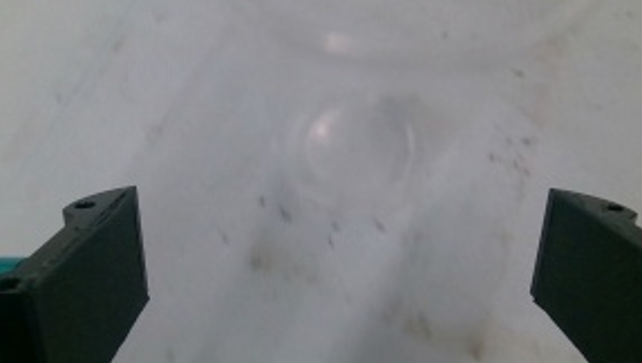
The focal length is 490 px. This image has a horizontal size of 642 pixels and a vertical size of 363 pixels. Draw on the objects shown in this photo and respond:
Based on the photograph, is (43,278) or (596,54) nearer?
(43,278)

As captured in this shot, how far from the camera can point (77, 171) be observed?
16.2 centimetres

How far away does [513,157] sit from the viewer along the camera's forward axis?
6.61 inches

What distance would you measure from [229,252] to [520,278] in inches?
3.56

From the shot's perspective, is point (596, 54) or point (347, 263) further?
point (596, 54)

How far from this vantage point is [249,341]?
0.141 meters

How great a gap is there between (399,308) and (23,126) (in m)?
0.144

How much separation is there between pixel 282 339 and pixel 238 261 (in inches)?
1.10

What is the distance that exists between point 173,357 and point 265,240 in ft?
0.146

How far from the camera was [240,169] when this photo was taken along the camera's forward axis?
0.164 metres

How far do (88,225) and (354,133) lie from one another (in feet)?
0.342

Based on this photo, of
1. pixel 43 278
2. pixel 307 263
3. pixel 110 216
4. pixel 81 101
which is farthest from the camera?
pixel 81 101

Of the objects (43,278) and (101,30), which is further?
(101,30)

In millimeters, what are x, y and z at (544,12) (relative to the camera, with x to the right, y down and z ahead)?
(86, -65, 194)

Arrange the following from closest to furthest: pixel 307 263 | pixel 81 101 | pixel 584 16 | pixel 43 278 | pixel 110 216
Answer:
pixel 43 278, pixel 110 216, pixel 307 263, pixel 81 101, pixel 584 16

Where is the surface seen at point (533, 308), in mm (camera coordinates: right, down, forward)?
(64, 38, 147)

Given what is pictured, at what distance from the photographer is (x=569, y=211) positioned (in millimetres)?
96

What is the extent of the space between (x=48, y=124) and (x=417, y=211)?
0.132m

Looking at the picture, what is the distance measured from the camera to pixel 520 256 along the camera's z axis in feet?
0.504

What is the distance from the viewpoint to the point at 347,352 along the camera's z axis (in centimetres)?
14.1

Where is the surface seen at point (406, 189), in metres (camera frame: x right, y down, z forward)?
(0.028, 0.003, 0.162)

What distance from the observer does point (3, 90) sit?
0.571 feet

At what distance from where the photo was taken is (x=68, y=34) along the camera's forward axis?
7.28 inches
